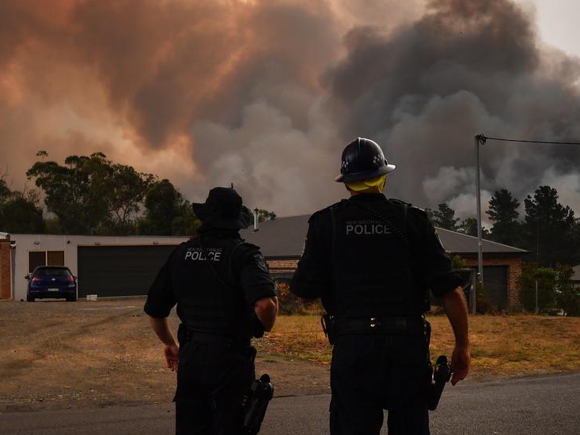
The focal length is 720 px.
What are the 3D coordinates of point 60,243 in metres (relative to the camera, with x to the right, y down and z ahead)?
(-12.62, 1.44, 40.67)

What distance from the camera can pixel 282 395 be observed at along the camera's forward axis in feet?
27.9

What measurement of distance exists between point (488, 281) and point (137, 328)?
27.8 meters

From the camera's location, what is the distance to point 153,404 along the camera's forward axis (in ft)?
26.1

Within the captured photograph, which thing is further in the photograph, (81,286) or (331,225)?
(81,286)

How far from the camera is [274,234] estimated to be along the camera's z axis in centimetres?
4886

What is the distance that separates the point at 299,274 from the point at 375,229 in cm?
44

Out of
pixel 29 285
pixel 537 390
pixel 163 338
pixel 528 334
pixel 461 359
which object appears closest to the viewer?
pixel 461 359

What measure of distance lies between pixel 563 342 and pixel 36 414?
11.5 meters

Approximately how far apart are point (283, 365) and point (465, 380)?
10.2 ft

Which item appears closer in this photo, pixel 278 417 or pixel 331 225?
pixel 331 225

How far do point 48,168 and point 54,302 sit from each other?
152ft

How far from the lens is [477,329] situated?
17.2 m

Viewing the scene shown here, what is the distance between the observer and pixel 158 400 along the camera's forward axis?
8.23 m

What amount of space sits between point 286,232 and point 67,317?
92.7 feet

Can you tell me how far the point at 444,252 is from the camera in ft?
11.1

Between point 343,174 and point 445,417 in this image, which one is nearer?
point 343,174

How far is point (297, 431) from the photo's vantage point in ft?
20.6

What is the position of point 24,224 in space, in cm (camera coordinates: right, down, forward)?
(-2679, 72, 7505)

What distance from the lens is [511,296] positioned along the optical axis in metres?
39.5

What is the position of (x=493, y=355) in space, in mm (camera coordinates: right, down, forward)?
(3692, 2507, 12711)

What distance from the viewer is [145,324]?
1786cm

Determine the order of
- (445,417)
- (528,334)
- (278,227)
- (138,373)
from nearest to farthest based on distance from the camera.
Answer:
(445,417), (138,373), (528,334), (278,227)
